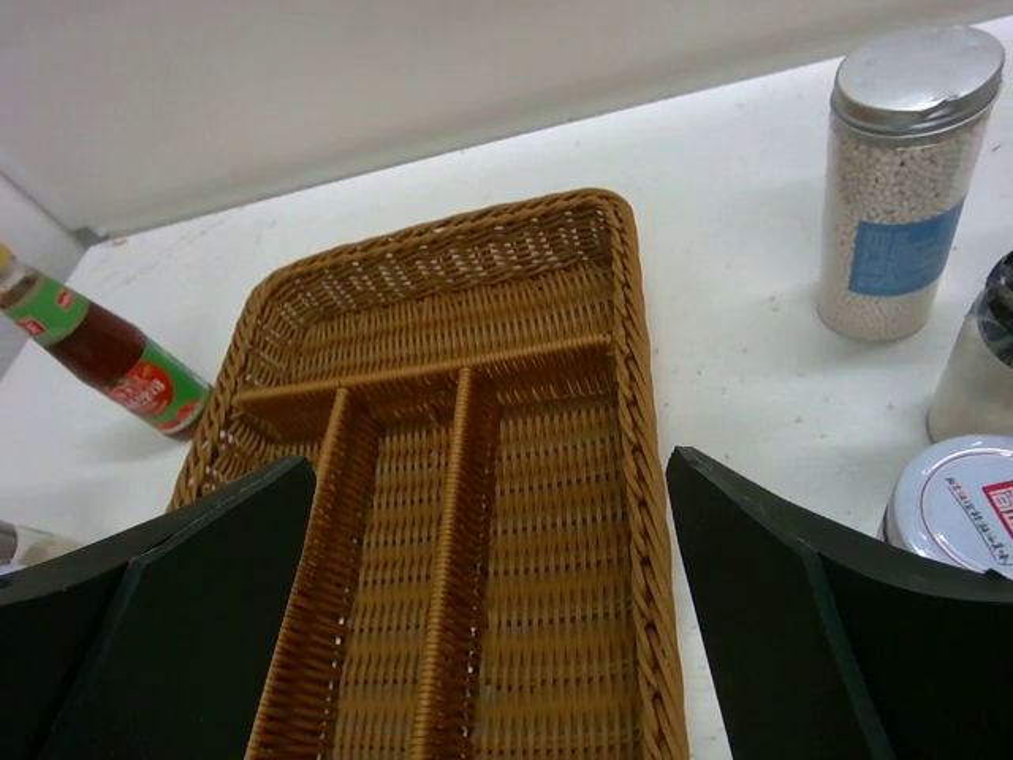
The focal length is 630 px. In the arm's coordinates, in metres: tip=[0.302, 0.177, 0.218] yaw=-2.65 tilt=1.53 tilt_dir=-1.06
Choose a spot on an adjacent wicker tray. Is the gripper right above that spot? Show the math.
Adjacent wicker tray: pixel (455, 364)
Going straight down, the gripper lands at: (632, 647)
Gap right in the picture ≈ -0.077 m
Gap up in the picture ≈ 0.156 m
Picture right, in the arm's axes = (cos(yaw), sin(yaw)) = (cos(-2.65), sin(-2.65)) = (-0.882, -0.472)
Picture up, in the arm's axes = (-sin(yaw), cos(yaw)) = (0.472, -0.882)
Move = gap right × picture right + gap up × picture up = -0.077 × (-0.882, -0.472) + 0.156 × (0.472, -0.882) = (0.142, -0.101) m
New position = tip + move = (0.302, 0.177) + (0.142, -0.101) = (0.444, 0.076) m
Distance to move = √(0.142² + (-0.101)²) = 0.174 m
Lined up (within 0.02 m)? 0.174 ≥ 0.02, so no
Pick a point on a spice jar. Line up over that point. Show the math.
Spice jar: pixel (912, 98)
Going straight down, the gripper lands at: (632, 647)
Gap right in the picture ≈ 0.155 m
Gap up in the picture ≈ 0.158 m
Picture right, in the arm's axes = (cos(yaw), sin(yaw)) = (cos(-2.65), sin(-2.65)) = (-0.882, -0.472)
Picture up, in the arm's axes = (-sin(yaw), cos(yaw)) = (0.472, -0.882)
Move = gap right × picture right + gap up × picture up = 0.155 × (-0.882, -0.472) + 0.158 × (0.472, -0.882) = (-0.062, -0.213) m
New position = tip + move = (0.302, 0.177) + (-0.062, -0.213) = (0.240, -0.036) m
Distance to move = √((-0.062)² + (-0.213)²) = 0.222 m
Already lined up (within 0.02 m)? 0.222 ≥ 0.02, so no
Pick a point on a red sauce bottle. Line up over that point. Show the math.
Red sauce bottle: pixel (97, 344)
Going straight down, the gripper lands at: (632, 647)
Gap right in the picture ≈ -0.322 m
Gap up in the picture ≈ 0.204 m
Picture right, in the arm's axes = (cos(yaw), sin(yaw)) = (cos(-2.65), sin(-2.65)) = (-0.882, -0.472)
Picture up, in the arm's axes = (-sin(yaw), cos(yaw)) = (0.472, -0.882)
Move = gap right × picture right + gap up × picture up = -0.322 × (-0.882, -0.472) + 0.204 × (0.472, -0.882) = (0.380, -0.028) m
New position = tip + move = (0.302, 0.177) + (0.380, -0.028) = (0.682, 0.149) m
Distance to move = √(0.380² + (-0.028)²) = 0.381 m
Already lined up (within 0.02 m)? 0.381 ≥ 0.02, so no
